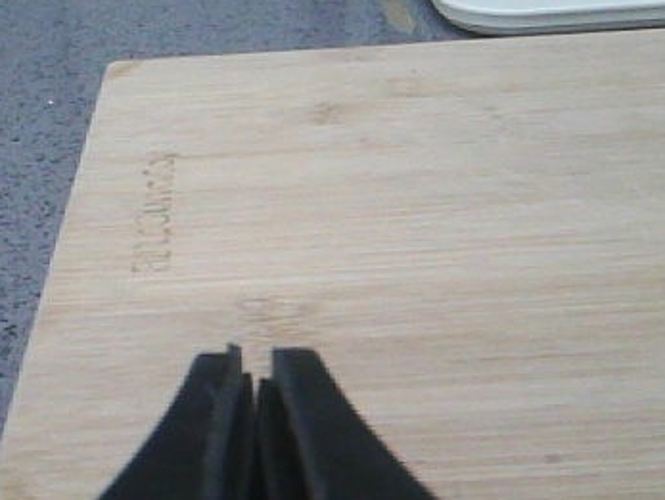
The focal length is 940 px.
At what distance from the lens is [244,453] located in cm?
10.0

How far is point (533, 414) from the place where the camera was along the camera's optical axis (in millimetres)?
188

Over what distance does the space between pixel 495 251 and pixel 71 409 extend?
4.31 inches

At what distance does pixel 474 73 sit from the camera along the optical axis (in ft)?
1.114

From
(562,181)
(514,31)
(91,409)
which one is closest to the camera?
(91,409)

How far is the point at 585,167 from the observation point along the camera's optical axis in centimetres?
27.7

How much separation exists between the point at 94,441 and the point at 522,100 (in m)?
0.196

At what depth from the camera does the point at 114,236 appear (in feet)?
0.801

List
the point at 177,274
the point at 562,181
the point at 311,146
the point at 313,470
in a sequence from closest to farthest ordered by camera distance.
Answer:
1. the point at 313,470
2. the point at 177,274
3. the point at 562,181
4. the point at 311,146

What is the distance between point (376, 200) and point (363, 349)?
0.067 meters

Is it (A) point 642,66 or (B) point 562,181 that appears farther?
(A) point 642,66

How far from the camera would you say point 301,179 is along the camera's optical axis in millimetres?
272

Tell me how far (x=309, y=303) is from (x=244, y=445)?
11.9cm

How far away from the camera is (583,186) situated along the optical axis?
26.7cm

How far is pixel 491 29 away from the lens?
16.25 inches

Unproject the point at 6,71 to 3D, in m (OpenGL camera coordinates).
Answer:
(-0.140, 0.077, -0.395)

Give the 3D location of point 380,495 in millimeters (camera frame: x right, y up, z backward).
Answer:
(4, -20, -80)

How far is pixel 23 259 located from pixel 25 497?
0.371 ft

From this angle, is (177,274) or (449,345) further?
(177,274)

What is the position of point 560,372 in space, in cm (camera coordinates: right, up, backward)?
(4.6, -2.5, -19.9)

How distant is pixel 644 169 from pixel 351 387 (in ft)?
0.420

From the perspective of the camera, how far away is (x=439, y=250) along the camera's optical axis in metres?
0.239

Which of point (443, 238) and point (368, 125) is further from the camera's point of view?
point (368, 125)
